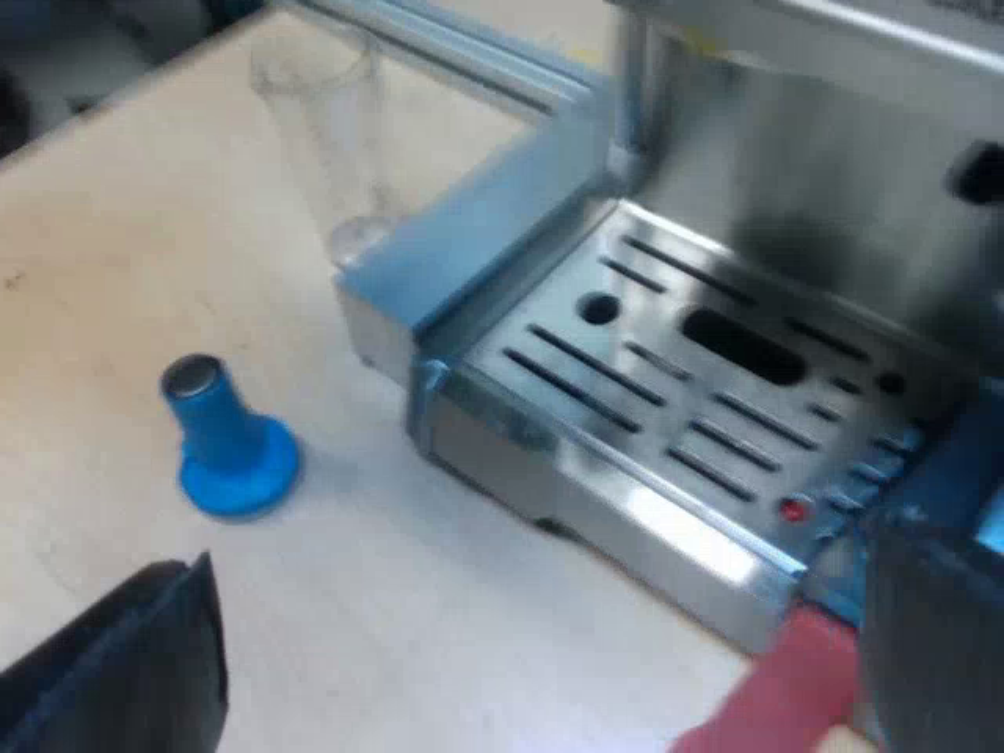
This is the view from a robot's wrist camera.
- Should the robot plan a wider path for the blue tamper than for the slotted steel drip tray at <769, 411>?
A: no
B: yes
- A
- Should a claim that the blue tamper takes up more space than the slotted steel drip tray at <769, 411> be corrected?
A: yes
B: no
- A
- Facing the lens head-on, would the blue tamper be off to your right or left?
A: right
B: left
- A
